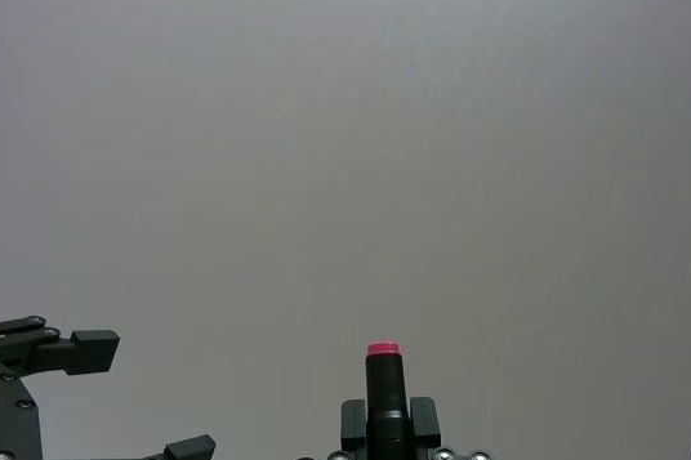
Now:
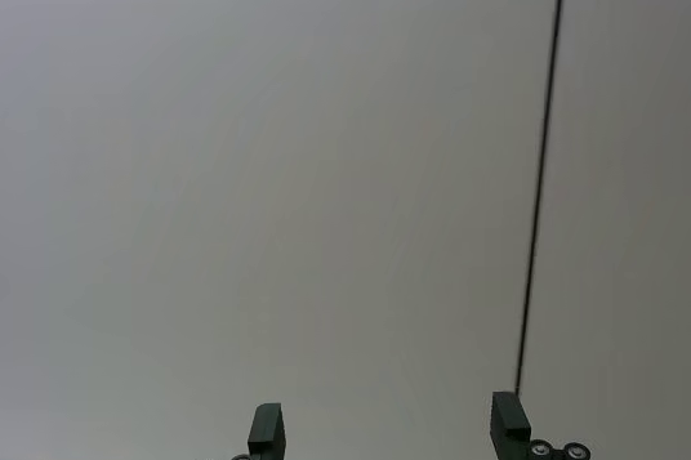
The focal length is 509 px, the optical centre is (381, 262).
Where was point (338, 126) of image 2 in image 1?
[549, 209]
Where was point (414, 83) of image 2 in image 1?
[635, 188]
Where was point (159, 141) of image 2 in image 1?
[351, 175]
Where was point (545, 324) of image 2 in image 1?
out of view
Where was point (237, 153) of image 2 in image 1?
[434, 210]
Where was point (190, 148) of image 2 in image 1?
[382, 192]
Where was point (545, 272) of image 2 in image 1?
out of view
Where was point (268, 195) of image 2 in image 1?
[454, 259]
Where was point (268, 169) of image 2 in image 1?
[463, 233]
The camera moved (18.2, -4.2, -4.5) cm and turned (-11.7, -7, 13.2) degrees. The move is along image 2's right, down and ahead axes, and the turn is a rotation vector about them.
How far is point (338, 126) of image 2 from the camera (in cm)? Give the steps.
Match in image 1: (549, 209)
Lens distortion: small
Without the rotation = (549, 209) rotated by (11.7, 7, -13.2) degrees = (601, 46)
Parallax in x = 601 - 338 = 263 px
Pixels from centre = 601 - 381 = 220 px
Depth = (focal length · move right - pixels from centre · move ahead) / parallax = (509 · 18.2 - 220 · (-4.5)) / 263 = (9263.8 - (-990)) / 263 = 10253.8 / 263 = 39.0 cm
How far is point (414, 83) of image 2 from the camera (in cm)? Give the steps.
Match in image 1: (635, 188)
Lens distortion: small
Without the rotation = (635, 188) rotated by (11.7, 7, -13.2) degrees = (698, -6)
Parallax in x = 698 - 414 = 284 px
Pixels from centre = 698 - 381 = 317 px
Depth = (focal length · move right - pixels from centre · move ahead) / parallax = (509 · 18.2 - 317 · (-4.5)) / 284 = (9263.8 - (-1426.5)) / 284 = 10690.3 / 284 = 37.6 cm
